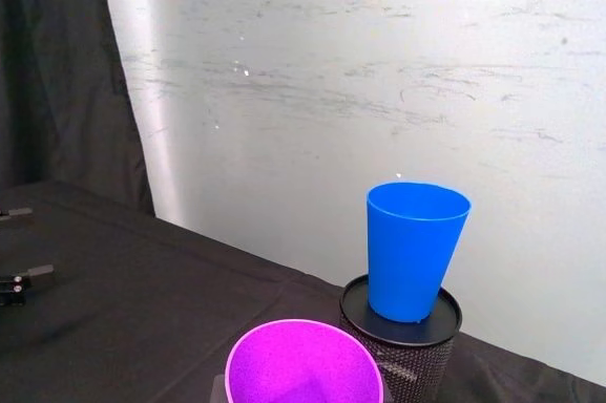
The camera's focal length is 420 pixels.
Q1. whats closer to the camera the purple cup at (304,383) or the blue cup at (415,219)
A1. The purple cup.

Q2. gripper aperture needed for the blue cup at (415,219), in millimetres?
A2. 52 mm.

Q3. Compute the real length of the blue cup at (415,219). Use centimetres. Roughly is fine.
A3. 10 cm.

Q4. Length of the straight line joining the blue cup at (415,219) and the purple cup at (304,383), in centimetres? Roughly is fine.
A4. 12 cm.

